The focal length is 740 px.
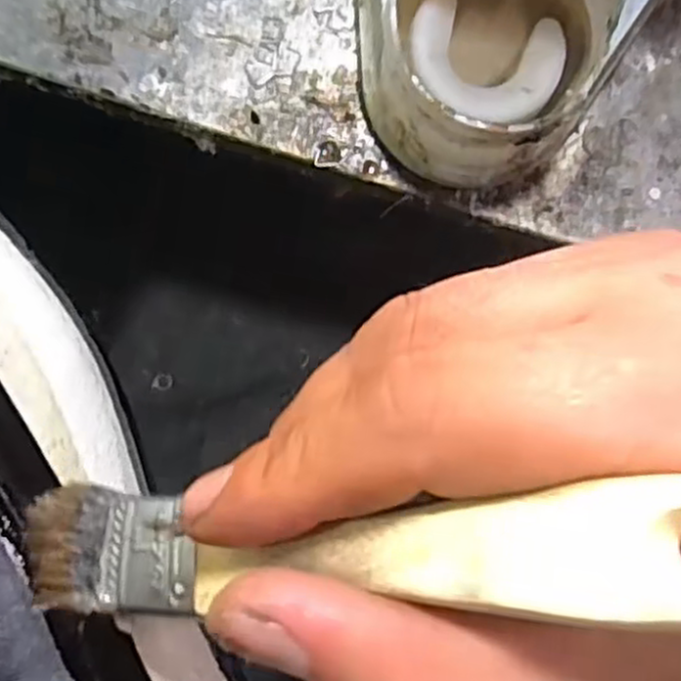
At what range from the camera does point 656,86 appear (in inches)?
13.74

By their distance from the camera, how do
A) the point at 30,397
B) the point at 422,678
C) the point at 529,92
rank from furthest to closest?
the point at 529,92 > the point at 30,397 > the point at 422,678

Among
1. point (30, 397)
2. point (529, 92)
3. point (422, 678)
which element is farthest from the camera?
point (529, 92)

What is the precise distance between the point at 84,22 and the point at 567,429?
1.051ft

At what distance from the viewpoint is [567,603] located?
3.67 inches

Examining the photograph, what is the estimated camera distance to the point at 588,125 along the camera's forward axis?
1.135 feet

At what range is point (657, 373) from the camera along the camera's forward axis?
0.311ft

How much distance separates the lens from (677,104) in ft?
1.143

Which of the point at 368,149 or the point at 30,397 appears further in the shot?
the point at 368,149

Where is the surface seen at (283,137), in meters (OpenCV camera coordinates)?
(-0.025, -0.092, 0.339)

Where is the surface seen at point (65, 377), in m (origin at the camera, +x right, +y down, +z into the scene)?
(-0.070, 0.010, 0.193)

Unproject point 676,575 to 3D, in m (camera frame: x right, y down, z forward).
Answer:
(0.041, 0.028, 0.086)

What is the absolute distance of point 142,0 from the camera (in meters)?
0.340

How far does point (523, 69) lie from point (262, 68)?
0.385 feet

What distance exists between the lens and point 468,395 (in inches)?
3.81

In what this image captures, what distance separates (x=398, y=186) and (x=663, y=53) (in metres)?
0.145

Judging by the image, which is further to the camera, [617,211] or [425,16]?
[617,211]

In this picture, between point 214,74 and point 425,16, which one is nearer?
point 425,16

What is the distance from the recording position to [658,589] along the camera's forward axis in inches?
3.42

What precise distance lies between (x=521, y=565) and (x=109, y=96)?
30.6 cm

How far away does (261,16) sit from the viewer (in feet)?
1.125

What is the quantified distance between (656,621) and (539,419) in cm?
2.8

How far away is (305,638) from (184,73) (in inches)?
11.47
